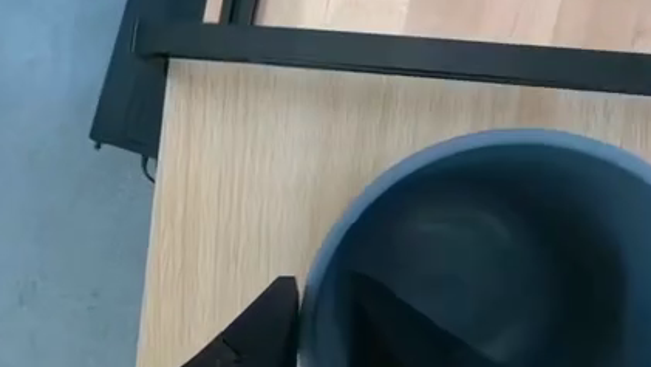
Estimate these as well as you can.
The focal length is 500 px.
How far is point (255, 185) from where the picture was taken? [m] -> Maybe 0.200 m.
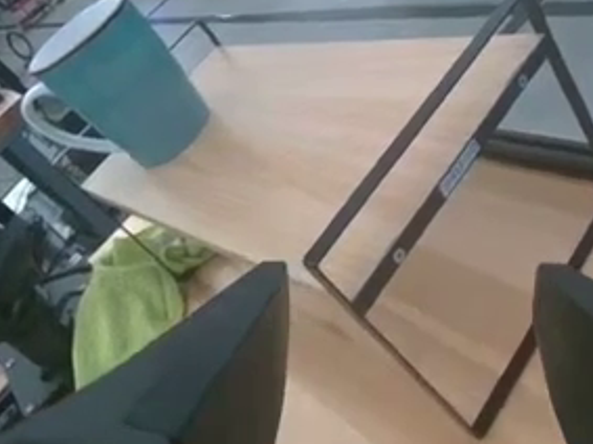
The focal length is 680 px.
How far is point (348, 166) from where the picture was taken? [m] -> Maybe 0.409 m.
